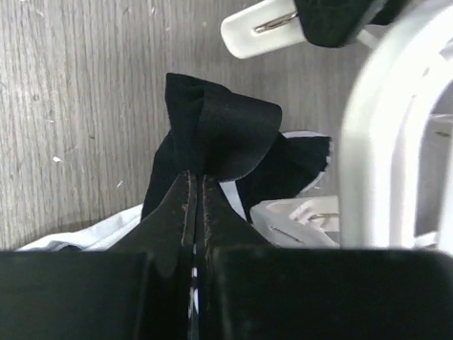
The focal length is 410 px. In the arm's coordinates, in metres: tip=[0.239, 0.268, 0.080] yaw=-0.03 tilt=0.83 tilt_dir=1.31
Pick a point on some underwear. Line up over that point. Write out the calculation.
Underwear: at (221, 122)
Spot straight below the gripper: (164, 159)
Gap right in the picture ~ 0.006 m
Gap up in the picture ~ 0.023 m
Picture right, in the arm's axes = (cos(yaw), sin(yaw)) = (cos(-0.03), sin(-0.03)) = (1.000, -0.030)
Picture up, in the arm's axes = (-sin(yaw), cos(yaw)) = (0.030, 1.000)
Move = gap right * picture right + gap up * picture up = 0.006 * (1.000, -0.030) + 0.023 * (0.030, 1.000) = (0.007, 0.023) m
Target = tip + move = (0.239, 0.268) + (0.007, 0.023) = (0.246, 0.291) m
Length of the move = sqrt(0.007**2 + 0.023**2) = 0.024 m
Lined up before the move (within 0.02 m)? 0.024 >= 0.02, so no
